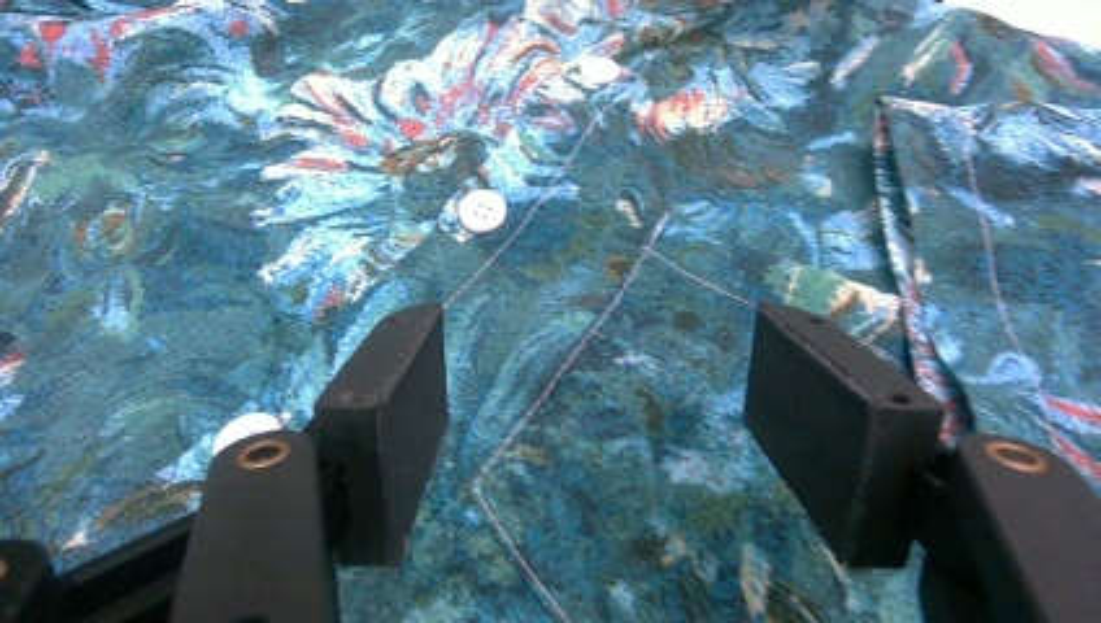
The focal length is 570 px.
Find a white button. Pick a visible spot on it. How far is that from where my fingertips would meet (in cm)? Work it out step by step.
Where the fingertips would meet: at (594, 344), depth ≈ 11.2 cm
White button: at (484, 208), depth ≈ 15.7 cm
Forward = object depth − fingertip depth = 15.7 − 11.2 = 4.5 cm
Right of the fingertips ≈ -2.7 cm
Down from the fingertips ≈ -3.5 cm
Distance = √(forward² + right² + down²) = √(4.5² + (-2.7)² + (-3.5)²) = 6.3 cm
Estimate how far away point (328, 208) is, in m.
0.15
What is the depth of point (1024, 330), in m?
0.12
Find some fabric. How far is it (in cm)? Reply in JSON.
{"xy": [250, 144], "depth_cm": 17.7}
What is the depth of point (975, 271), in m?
0.13
